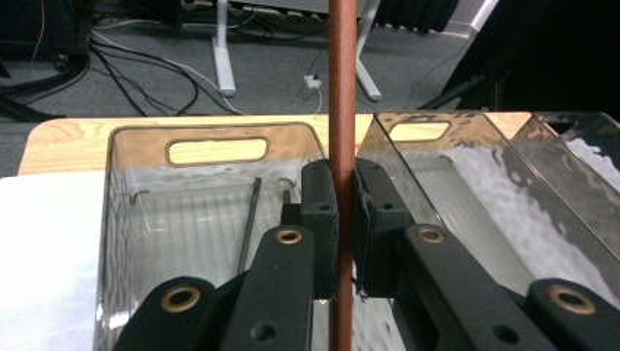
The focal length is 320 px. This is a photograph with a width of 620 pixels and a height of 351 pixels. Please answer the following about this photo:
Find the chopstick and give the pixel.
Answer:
[339, 81]

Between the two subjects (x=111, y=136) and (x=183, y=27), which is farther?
(x=183, y=27)

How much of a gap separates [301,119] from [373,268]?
0.373 m

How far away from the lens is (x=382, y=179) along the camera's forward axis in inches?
3.66

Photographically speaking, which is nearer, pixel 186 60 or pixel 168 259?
pixel 168 259

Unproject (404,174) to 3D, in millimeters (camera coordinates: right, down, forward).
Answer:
(83, -1, 279)

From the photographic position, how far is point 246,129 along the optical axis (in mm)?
263

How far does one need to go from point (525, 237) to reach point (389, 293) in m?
0.327

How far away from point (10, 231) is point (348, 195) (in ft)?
0.904

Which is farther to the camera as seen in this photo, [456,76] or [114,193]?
[456,76]

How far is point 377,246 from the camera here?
7.9cm

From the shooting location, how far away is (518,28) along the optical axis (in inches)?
48.98

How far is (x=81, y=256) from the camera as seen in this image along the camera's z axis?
9.30 inches

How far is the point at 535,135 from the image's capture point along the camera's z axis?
0.400 metres

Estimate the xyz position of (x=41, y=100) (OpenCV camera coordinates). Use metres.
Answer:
(-0.959, -0.272, 1.125)

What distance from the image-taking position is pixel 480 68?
1407mm

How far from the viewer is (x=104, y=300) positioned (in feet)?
0.516

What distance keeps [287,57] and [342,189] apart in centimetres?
171.7
